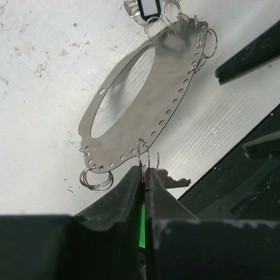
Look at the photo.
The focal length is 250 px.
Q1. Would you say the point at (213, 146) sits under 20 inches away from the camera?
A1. yes

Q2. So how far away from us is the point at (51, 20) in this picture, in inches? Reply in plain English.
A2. Along the camera's viewing axis, the point at (51, 20) is 11.1 inches out.

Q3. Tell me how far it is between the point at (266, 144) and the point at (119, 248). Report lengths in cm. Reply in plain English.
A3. A straight line from the point at (266, 144) to the point at (119, 248) would be 9.3 centimetres long.

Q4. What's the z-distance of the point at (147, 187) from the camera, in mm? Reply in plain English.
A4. The point at (147, 187) is at a depth of 113 millimetres.

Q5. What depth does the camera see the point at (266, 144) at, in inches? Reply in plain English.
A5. The camera sees the point at (266, 144) at a depth of 4.8 inches.

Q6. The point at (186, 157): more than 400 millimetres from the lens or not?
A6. no

